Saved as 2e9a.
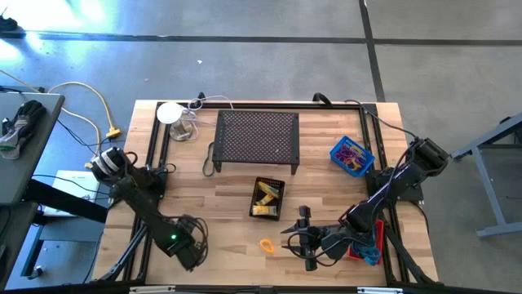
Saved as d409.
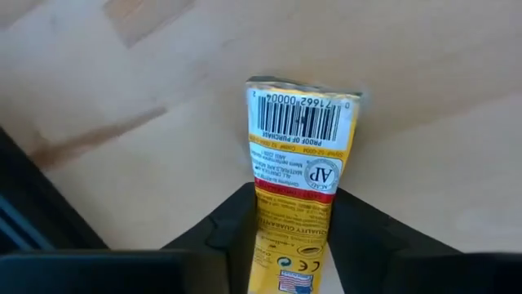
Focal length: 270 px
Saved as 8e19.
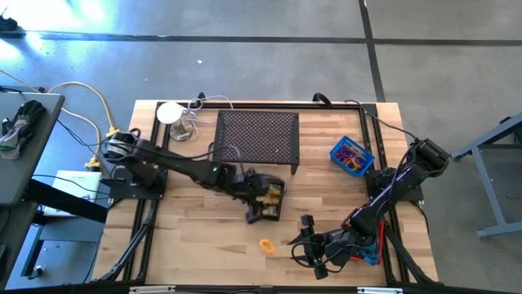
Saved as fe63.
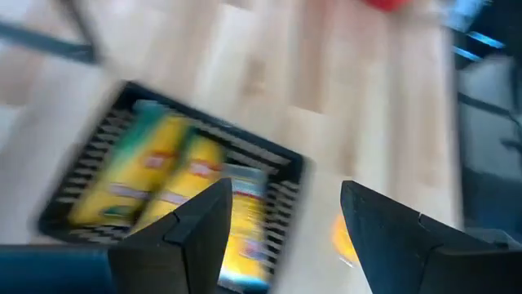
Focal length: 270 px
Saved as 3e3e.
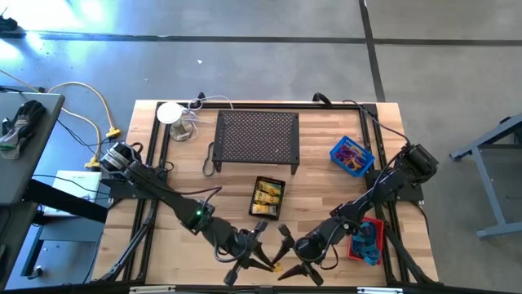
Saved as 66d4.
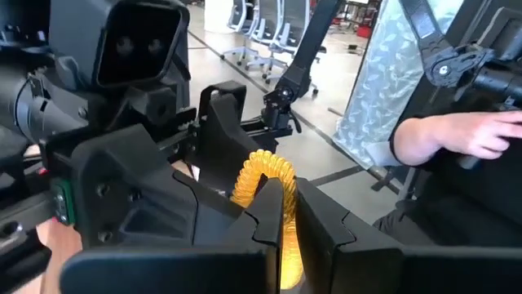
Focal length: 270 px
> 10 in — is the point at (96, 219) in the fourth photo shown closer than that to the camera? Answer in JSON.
{"result": true}
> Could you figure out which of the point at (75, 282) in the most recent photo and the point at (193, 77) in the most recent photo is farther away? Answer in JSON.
{"result": "point at (193, 77) in the most recent photo"}
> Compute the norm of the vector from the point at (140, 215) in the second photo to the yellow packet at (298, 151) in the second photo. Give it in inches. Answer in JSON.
{"result_in": 3.9}
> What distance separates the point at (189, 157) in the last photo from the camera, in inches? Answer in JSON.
{"result_in": 7.0}
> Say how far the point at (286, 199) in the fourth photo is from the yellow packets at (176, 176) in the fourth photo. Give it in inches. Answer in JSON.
{"result_in": 3.4}
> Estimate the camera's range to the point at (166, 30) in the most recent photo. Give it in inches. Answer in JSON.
{"result_in": 5.4}
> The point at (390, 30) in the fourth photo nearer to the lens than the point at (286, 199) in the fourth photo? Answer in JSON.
{"result": false}
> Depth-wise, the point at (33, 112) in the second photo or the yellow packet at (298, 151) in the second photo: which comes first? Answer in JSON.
{"result": "yellow packet at (298, 151) in the second photo"}
